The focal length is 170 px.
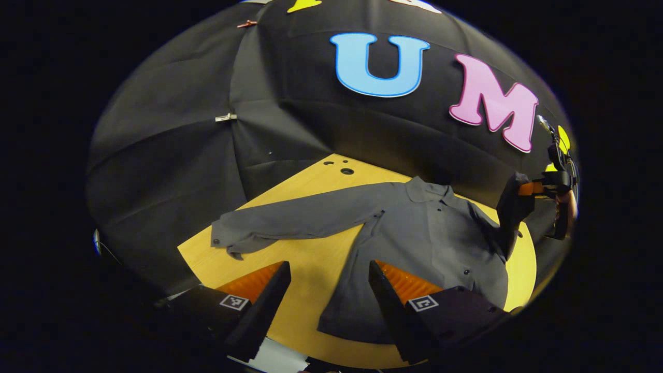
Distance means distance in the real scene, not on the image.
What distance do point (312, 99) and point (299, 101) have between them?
7.3 centimetres

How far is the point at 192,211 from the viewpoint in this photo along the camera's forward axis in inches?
22.03

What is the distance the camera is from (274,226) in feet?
1.216

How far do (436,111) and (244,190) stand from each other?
0.942m

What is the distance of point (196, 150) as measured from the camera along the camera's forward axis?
0.518 meters

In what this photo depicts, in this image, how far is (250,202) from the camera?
1.543 feet

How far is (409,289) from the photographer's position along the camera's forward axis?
3.50 inches

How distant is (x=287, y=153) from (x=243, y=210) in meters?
0.485

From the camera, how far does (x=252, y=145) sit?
2.351 ft

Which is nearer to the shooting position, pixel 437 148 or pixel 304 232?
pixel 304 232

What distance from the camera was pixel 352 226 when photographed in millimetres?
406

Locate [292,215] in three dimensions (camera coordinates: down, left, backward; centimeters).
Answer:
(7.3, 10.2, -41.6)

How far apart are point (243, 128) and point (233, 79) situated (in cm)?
29.4

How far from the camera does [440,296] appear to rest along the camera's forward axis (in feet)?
0.213

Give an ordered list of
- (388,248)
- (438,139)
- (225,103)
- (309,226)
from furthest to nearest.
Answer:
(225,103), (438,139), (309,226), (388,248)

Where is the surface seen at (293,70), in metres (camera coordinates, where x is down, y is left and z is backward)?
(-0.583, 0.164, -0.521)

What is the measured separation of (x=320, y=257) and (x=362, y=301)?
0.137 metres

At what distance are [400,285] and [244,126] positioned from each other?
0.838 m

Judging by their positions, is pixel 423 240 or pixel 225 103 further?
pixel 225 103

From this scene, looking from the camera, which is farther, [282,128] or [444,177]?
[282,128]

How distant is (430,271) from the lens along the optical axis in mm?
268

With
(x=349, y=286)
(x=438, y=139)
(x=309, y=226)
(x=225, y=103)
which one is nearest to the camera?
(x=349, y=286)

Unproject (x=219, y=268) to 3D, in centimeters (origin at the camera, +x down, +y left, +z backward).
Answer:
(18.4, 23.4, -25.3)
